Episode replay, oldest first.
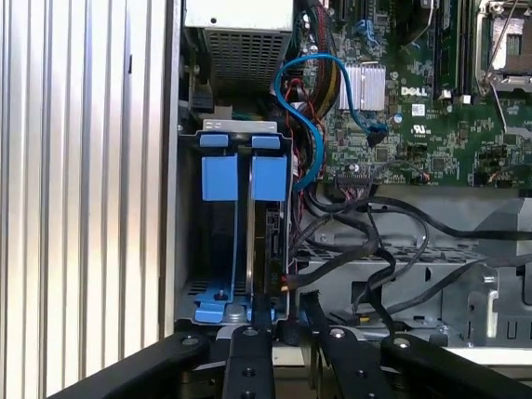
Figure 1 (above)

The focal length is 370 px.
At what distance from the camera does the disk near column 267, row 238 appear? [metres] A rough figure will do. 0.23
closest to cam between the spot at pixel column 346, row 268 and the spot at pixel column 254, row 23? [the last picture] spot at pixel column 254, row 23
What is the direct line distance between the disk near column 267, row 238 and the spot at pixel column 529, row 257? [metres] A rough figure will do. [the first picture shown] 0.18
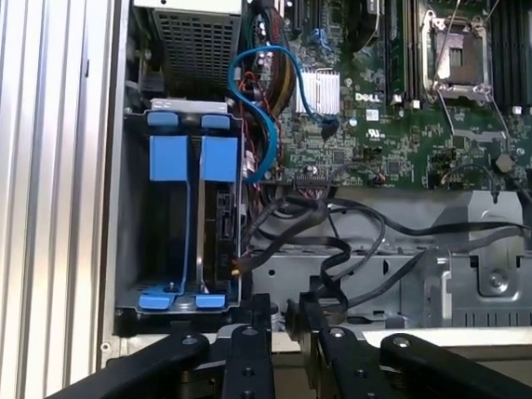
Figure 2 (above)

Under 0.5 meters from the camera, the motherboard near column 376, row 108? Yes.
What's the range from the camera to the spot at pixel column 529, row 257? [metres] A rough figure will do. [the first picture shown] 0.25
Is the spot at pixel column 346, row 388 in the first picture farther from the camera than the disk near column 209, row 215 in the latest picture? No.
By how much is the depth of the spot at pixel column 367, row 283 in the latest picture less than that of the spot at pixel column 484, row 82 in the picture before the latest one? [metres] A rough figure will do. 0.08
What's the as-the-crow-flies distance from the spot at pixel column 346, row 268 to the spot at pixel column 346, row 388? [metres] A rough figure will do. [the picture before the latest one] 0.20
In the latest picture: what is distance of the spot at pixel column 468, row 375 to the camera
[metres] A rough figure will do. 0.09
